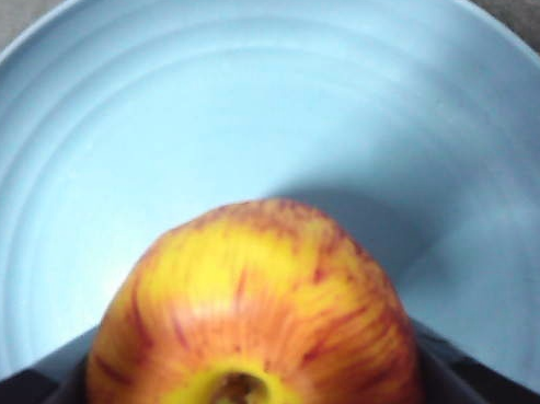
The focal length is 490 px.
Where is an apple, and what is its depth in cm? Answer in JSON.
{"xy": [251, 350], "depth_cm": 8.1}
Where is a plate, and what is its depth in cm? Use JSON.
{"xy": [228, 100], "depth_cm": 14.9}
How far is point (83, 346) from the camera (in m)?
0.106
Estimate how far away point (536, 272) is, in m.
0.133
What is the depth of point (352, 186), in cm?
14.6
